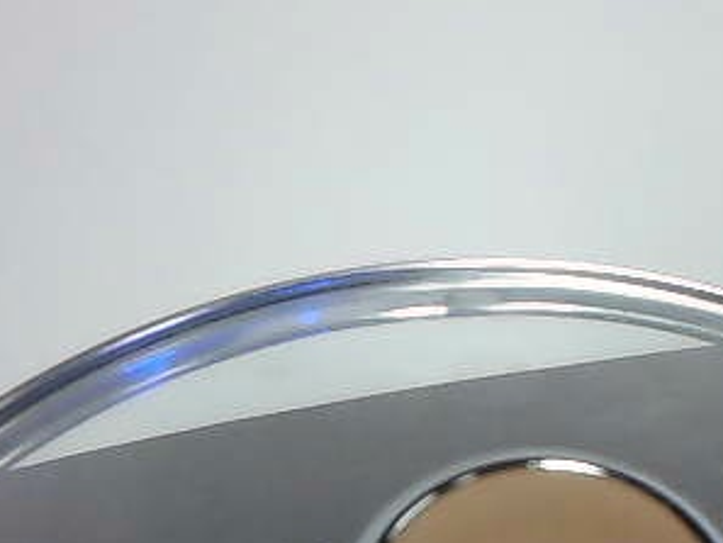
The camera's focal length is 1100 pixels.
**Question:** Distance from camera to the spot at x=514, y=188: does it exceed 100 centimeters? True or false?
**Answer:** False

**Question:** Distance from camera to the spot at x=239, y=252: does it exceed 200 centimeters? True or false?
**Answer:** False

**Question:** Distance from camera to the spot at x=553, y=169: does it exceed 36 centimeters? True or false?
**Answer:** True

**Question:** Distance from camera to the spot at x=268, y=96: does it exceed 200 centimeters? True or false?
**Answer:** False

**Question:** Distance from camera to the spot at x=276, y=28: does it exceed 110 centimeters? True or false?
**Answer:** False

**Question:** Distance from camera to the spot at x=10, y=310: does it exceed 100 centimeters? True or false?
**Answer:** False

